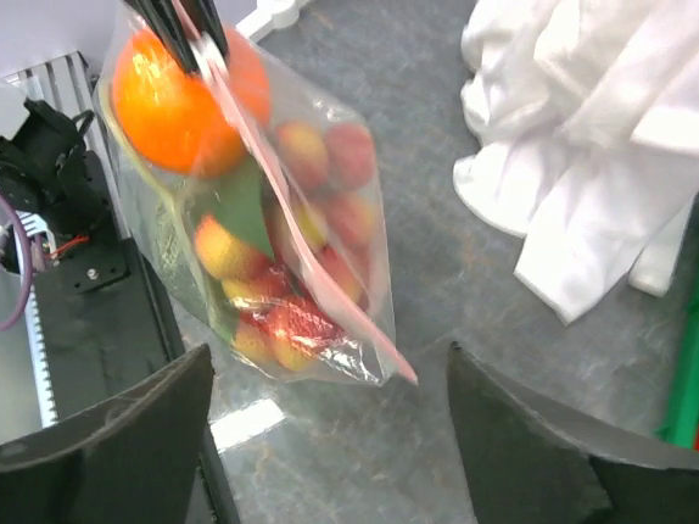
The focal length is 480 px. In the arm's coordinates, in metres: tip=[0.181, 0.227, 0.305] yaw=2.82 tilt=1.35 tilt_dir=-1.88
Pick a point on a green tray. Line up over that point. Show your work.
Green tray: pixel (698, 396)
Spot straight below the gripper: (361, 477)
Gap right in the image ≈ 0.255 m
Gap up in the image ≈ 0.043 m
Image right, in the arm's axes = (cos(yaw), sin(yaw)) = (cos(2.82), sin(2.82)) = (-0.949, 0.316)
Image up, in the arm's axes = (-sin(yaw), cos(yaw)) = (-0.316, -0.949)
Move = gap right · image right + gap up · image up = 0.255 · (-0.949, 0.316) + 0.043 · (-0.316, -0.949) = (-0.256, 0.040) m
Goal = tip + move = (0.181, 0.227) + (-0.256, 0.040) = (-0.075, 0.267) m
Length of the move = √((-0.256)² + 0.040²) = 0.259 m
Lined up to begin with (within 0.02 m)? 0.259 ≥ 0.02, so no
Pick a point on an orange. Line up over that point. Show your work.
Orange: pixel (173, 122)
Spot straight below the gripper: (361, 477)
Gap right in the image ≈ -0.071 m
Gap up in the image ≈ 0.119 m
Image right, in the arm's axes = (cos(yaw), sin(yaw)) = (cos(2.82), sin(2.82)) = (-0.949, 0.316)
Image up, in the arm's axes = (-sin(yaw), cos(yaw)) = (-0.316, -0.949)
Move = gap right · image right + gap up · image up = -0.071 · (-0.949, 0.316) + 0.119 · (-0.316, -0.949) = (0.030, -0.135) m
Goal = tip + move = (0.181, 0.227) + (0.030, -0.135) = (0.211, 0.092) m
Length of the move = √(0.030² + (-0.135)²) = 0.138 m
Lined up to begin with (within 0.02 m)? 0.138 ≥ 0.02, so no
